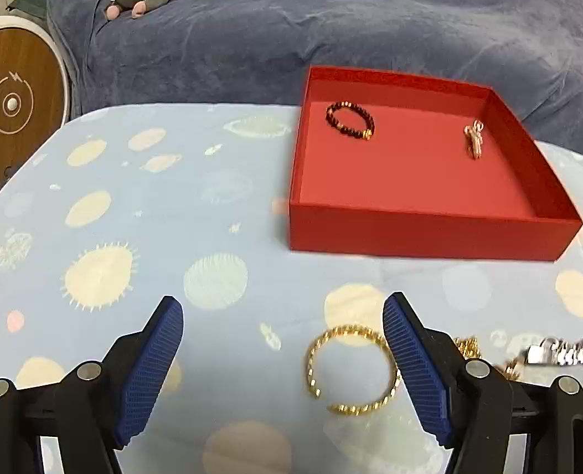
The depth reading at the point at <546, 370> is 0.181 m.
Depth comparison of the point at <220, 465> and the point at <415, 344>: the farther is the point at <220, 465>.
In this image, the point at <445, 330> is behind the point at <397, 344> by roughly 0.106 m.
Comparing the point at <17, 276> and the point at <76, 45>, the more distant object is the point at <76, 45>.
